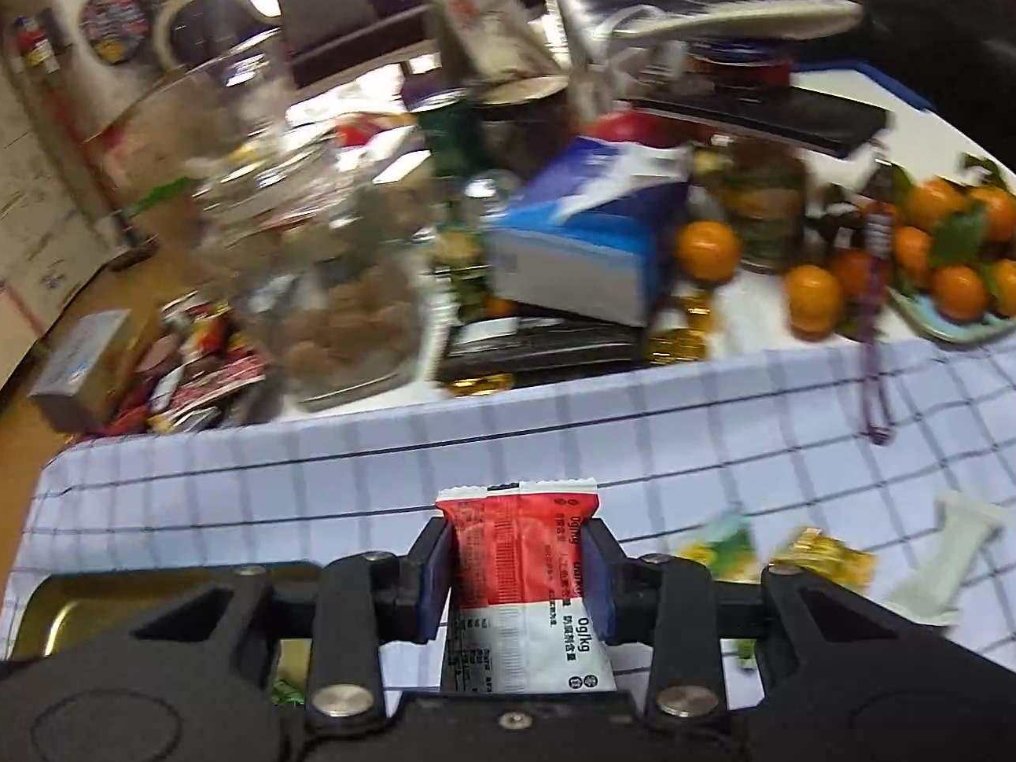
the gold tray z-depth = 0.336 m
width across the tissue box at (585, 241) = 0.111 m
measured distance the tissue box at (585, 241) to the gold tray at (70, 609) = 0.471 m
